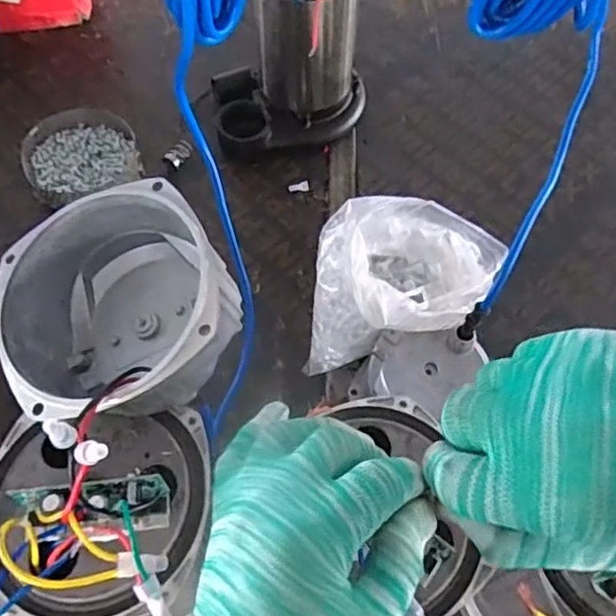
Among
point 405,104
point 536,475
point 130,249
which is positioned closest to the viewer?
point 536,475

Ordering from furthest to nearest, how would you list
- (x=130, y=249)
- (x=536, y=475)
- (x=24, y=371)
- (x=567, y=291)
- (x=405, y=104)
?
1. (x=405, y=104)
2. (x=567, y=291)
3. (x=130, y=249)
4. (x=24, y=371)
5. (x=536, y=475)

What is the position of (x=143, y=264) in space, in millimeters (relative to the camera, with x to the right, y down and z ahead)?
(-112, -30, 429)

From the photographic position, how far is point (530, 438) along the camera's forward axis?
242 mm

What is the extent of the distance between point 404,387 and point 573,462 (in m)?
0.368

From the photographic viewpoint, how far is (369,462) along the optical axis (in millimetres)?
270

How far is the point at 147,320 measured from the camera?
410 mm

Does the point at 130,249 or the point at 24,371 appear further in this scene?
the point at 130,249

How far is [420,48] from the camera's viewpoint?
3.085 ft

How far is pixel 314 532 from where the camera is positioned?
248mm

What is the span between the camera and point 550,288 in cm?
73.2

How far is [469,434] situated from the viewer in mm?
261

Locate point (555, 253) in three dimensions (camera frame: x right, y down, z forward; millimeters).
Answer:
(303, -67, 758)

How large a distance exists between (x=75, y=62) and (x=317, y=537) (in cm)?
88.2

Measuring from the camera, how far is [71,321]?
42.3cm

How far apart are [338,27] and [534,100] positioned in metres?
0.354

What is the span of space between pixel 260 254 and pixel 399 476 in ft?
1.689

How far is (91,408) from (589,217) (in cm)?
68.3

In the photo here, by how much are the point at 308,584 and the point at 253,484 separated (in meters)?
0.055

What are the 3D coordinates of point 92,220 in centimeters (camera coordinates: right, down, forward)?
(-13.7, -5.6, 39.7)

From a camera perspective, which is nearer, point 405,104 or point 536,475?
point 536,475

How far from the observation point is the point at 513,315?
0.712m

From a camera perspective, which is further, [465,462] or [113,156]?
[113,156]
